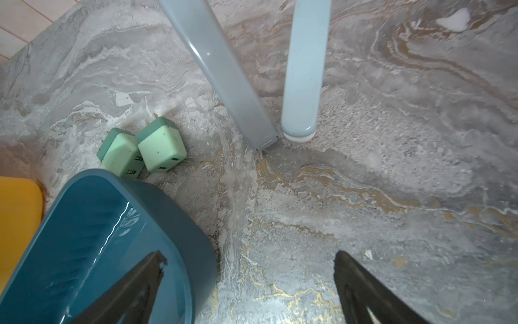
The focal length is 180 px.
[request] In a horizontally flipped, selfie-style version of this photo, is the mint green plug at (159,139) on the left or right?
[reply] right
[request] Does the right side of the frame lie nearer to the mint green plug than the left side does?
[reply] no
